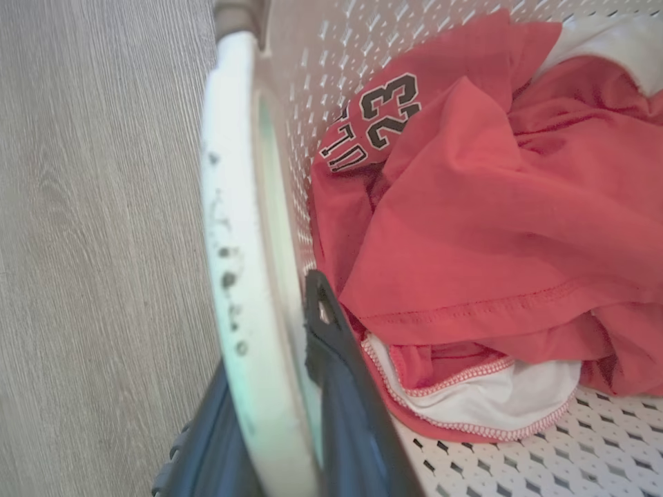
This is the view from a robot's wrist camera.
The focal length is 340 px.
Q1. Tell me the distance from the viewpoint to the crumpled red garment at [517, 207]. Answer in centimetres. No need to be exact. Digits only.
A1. 13

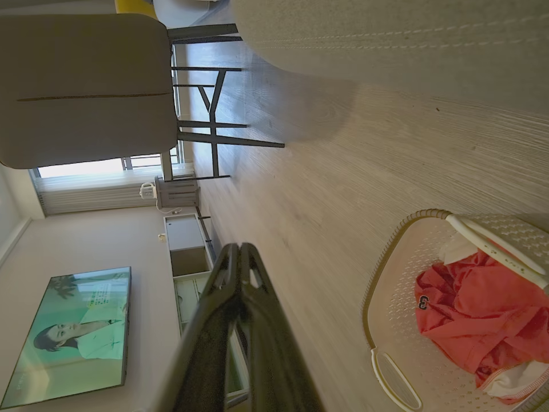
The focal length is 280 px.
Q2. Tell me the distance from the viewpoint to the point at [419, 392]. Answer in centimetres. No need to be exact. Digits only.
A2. 46

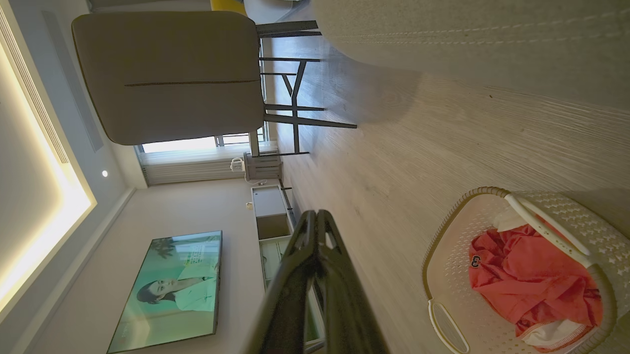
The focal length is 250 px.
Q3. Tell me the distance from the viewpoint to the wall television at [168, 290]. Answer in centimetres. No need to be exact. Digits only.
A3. 204

